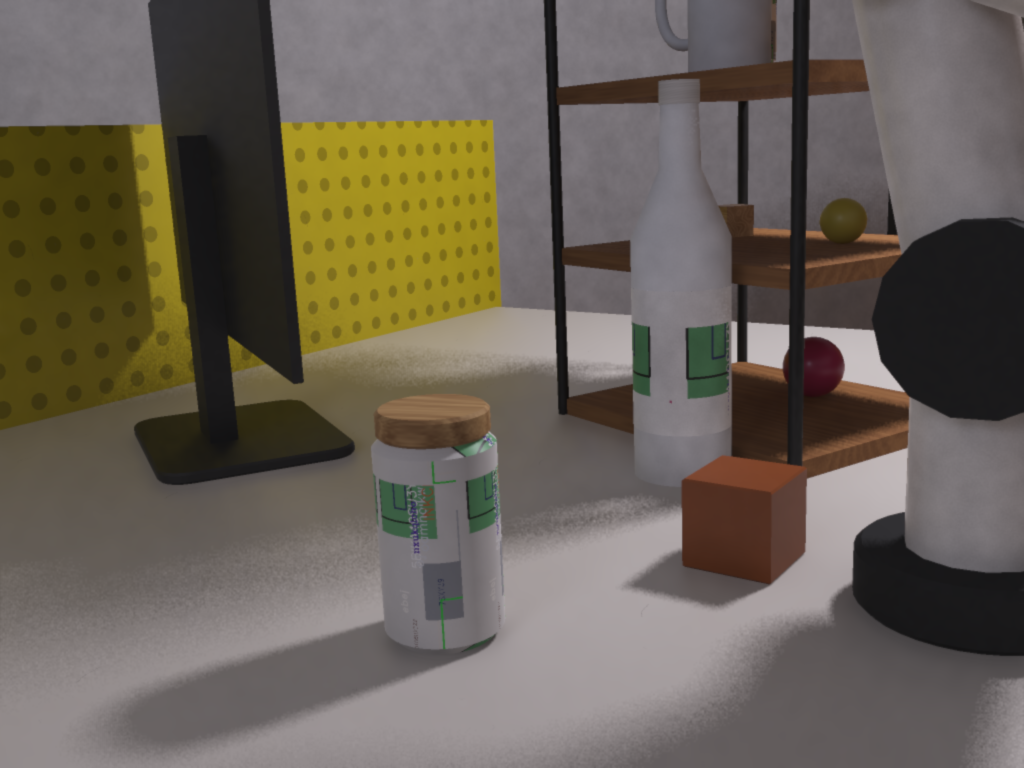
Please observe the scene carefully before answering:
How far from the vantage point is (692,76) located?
2.716 feet

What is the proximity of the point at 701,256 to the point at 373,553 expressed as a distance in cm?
31.5

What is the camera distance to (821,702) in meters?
0.495

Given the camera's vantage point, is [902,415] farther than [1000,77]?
Yes

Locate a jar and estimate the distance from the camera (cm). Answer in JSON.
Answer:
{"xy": [438, 522], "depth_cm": 53.7}

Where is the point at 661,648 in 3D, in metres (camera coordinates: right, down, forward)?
(0.078, 0.138, 0.555)

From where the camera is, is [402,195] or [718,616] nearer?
[718,616]

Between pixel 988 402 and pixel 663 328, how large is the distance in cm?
30.2

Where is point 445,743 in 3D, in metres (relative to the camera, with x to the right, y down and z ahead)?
(-0.030, 0.161, 0.475)

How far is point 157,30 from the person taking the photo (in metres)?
1.090

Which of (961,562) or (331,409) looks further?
(331,409)

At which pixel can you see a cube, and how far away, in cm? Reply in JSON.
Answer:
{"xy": [744, 518], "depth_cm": 62.6}

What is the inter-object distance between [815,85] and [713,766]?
1.809ft

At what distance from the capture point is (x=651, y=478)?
82.0cm

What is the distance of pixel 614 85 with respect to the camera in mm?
905

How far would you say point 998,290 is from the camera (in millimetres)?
500

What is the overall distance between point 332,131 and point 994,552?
3.562ft

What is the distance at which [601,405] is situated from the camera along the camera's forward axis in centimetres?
100.6

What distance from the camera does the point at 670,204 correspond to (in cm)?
77.5
